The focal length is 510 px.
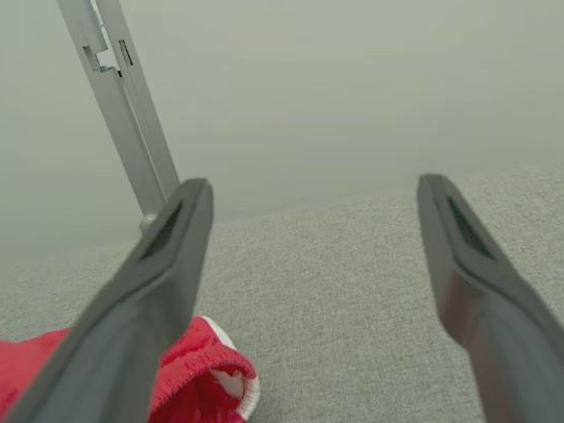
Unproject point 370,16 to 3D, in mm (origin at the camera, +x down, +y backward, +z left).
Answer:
(-252, -638, -115)

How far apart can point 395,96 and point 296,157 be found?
0.17 metres

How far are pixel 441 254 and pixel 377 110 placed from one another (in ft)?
2.09

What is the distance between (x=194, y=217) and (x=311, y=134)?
0.64 metres

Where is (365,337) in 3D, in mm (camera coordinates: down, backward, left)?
(71, -302, -48)

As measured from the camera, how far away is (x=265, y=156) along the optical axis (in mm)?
745

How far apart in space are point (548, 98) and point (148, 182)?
58.5 cm

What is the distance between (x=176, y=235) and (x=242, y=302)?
266 millimetres

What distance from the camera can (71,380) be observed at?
69 millimetres

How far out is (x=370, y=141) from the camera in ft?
2.38

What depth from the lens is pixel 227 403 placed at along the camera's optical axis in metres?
0.25

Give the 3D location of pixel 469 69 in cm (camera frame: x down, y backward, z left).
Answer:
(-19.1, -66.8, -25.3)

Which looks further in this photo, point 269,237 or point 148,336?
point 269,237

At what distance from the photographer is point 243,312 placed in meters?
0.35

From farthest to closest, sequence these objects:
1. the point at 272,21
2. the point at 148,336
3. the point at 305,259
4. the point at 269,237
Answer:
the point at 272,21 > the point at 269,237 > the point at 305,259 > the point at 148,336

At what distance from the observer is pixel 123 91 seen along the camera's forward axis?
70.5cm

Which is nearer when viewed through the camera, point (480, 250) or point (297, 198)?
point (480, 250)

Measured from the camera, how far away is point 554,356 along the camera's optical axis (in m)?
0.07

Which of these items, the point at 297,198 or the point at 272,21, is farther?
the point at 297,198

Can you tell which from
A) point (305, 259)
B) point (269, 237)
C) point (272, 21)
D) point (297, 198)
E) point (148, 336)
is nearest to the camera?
point (148, 336)

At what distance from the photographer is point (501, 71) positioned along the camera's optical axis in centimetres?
66.8

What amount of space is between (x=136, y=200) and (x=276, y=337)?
20.81 inches

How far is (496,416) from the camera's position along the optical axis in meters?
0.07
